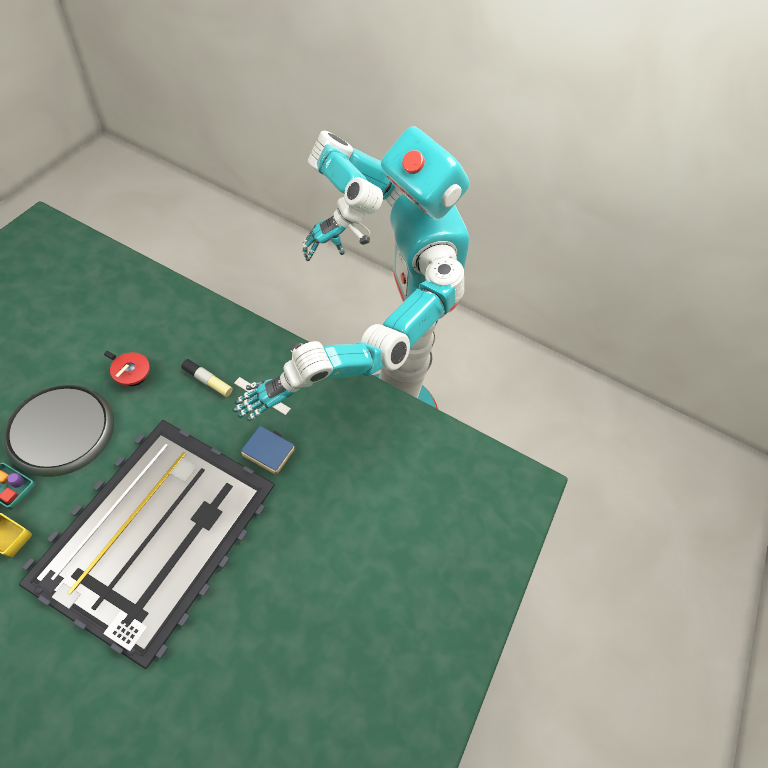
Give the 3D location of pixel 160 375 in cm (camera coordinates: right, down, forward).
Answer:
(-56.3, -2.1, 143.7)

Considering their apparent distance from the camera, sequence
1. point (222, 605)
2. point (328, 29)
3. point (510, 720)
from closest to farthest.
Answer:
point (222, 605) → point (510, 720) → point (328, 29)

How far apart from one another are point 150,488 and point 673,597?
183.5cm

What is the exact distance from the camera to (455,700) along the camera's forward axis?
114.0 centimetres

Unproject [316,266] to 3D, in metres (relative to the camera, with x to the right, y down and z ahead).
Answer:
(-0.316, -0.550, 2.672)

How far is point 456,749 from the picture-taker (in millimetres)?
1097

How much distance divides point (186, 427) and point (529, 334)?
168.6cm

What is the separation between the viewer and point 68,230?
5.391ft

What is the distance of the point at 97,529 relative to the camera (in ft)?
3.993

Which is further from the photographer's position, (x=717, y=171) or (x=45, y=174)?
(x=45, y=174)

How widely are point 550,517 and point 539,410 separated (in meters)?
1.093

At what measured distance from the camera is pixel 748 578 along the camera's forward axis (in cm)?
213.3

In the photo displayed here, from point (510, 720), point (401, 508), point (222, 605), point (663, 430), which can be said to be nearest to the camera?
point (222, 605)

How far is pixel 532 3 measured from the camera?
5.231ft

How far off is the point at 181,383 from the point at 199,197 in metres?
1.705

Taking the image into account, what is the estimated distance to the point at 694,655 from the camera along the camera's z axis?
77.45 inches

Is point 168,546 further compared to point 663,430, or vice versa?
point 663,430

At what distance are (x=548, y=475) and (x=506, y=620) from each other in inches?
14.56

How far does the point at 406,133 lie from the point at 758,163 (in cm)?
113.5

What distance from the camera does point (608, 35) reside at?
156.3 centimetres

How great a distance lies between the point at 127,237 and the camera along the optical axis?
2.628 metres

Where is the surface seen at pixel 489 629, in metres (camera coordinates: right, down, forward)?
(0.225, 0.523, 1.217)

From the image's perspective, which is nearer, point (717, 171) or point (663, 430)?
point (717, 171)
